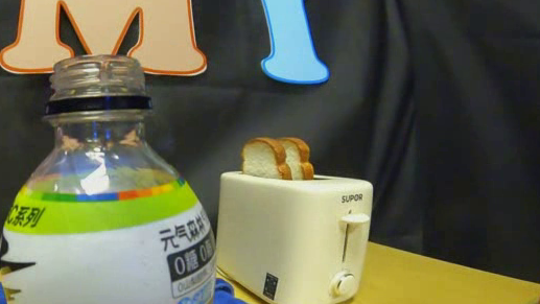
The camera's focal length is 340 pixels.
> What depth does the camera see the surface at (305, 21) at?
I'd estimate 74.5 centimeters.
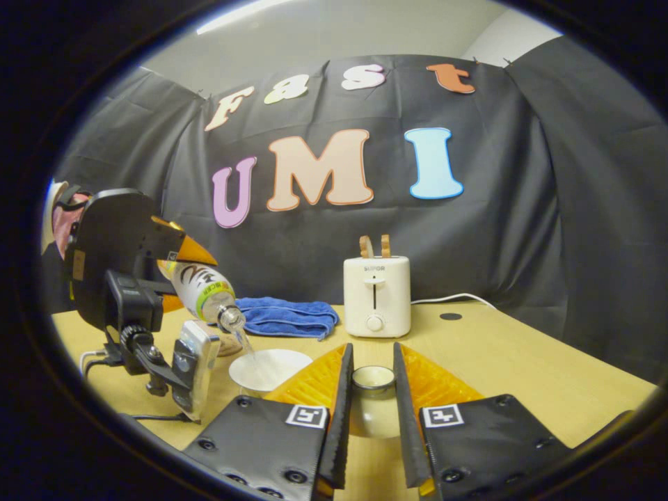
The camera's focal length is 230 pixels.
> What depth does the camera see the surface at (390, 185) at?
I'd estimate 77.3 centimeters.
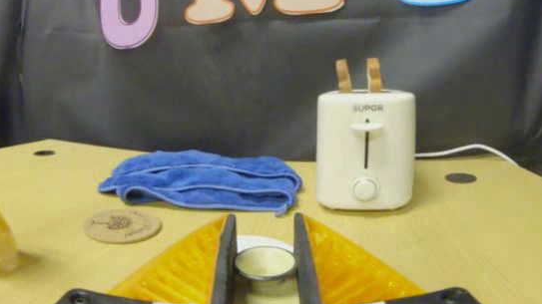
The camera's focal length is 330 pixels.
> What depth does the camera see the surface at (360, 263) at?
I'd estimate 10.7 centimeters.
